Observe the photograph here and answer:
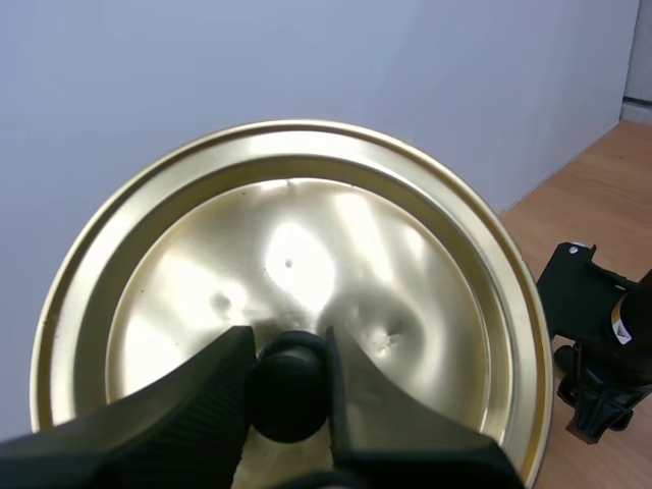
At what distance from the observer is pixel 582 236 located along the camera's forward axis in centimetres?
56.9

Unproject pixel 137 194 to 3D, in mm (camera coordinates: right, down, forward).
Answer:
(-72, -18, 144)

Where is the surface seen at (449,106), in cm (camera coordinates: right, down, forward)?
(14.0, -16.5, 47.6)

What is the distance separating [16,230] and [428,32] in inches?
16.30

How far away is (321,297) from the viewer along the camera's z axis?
14.6 cm

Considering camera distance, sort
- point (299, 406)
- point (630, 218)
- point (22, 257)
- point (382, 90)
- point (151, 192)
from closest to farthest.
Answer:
point (299, 406) < point (151, 192) < point (22, 257) < point (382, 90) < point (630, 218)

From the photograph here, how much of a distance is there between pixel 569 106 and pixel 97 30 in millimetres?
626

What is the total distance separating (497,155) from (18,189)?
0.554m

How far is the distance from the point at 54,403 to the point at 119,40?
249 mm

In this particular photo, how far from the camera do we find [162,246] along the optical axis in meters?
0.149

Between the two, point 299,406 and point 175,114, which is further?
point 175,114

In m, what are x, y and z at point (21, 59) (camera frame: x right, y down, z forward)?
(-0.200, -0.119, 0.253)

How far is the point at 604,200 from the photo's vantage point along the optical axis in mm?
598

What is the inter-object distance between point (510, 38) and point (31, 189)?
0.519 meters

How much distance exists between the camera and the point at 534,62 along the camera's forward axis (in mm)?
516

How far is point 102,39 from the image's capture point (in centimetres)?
26.9

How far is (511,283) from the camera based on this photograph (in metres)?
0.141

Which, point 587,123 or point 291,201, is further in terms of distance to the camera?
point 587,123

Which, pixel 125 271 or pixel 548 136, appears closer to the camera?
pixel 125 271

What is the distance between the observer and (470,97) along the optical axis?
1.593ft

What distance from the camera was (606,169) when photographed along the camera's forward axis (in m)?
0.635

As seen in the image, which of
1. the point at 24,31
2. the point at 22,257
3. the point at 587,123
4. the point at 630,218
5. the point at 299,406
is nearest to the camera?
the point at 299,406

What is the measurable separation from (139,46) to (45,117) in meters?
0.082
